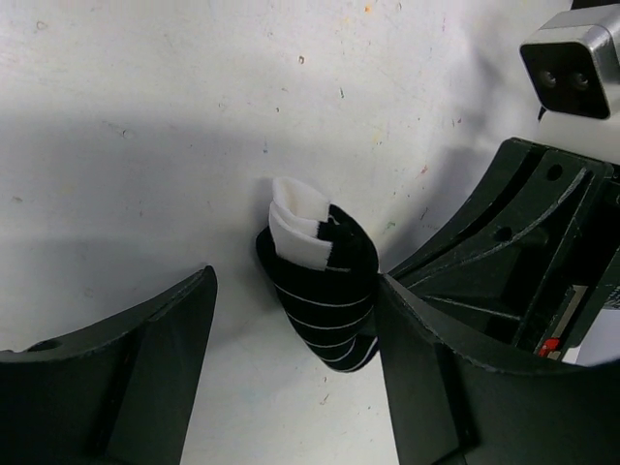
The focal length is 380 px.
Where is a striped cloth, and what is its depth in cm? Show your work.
Location: (320, 261)
Edges: (277, 293), (373, 245)
Size in the image = √((373 - 277)² + (293 - 245)²) = 107 px
True size ≈ 4.4 cm
Distance from the camera = focal length · true size / size in the image = 380 · 4.4 / 107 = 15.6 cm
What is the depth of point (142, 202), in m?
0.131
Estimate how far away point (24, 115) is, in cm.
10.5
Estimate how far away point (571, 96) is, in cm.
17.8
